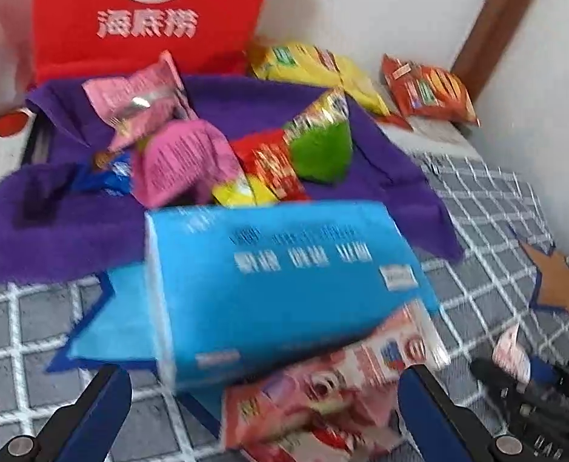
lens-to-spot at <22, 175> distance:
20.2 cm
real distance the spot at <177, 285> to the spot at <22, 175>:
14.6 cm
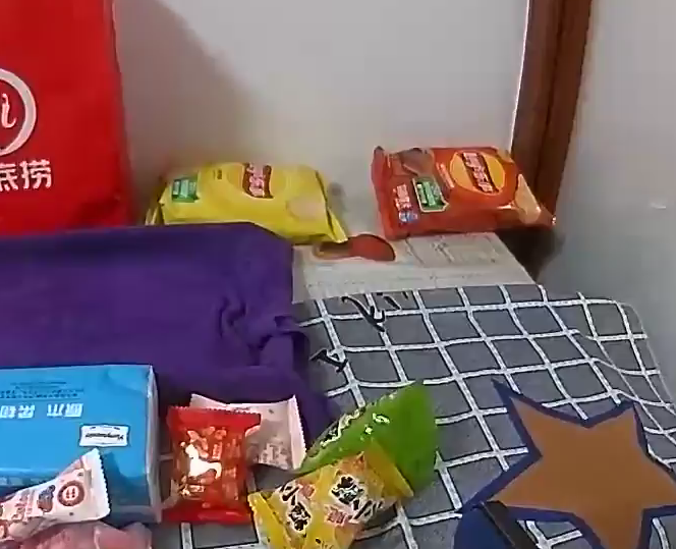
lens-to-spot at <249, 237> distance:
55.1 cm
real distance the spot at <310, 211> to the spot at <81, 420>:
34.6 cm
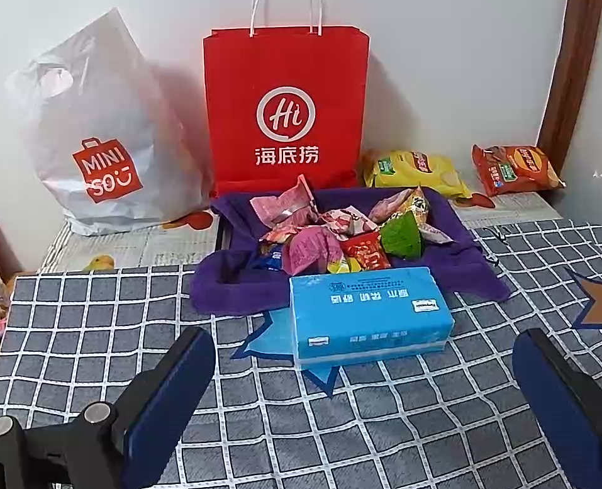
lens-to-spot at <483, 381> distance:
35.2 cm
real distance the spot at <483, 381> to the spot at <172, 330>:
34.2 cm
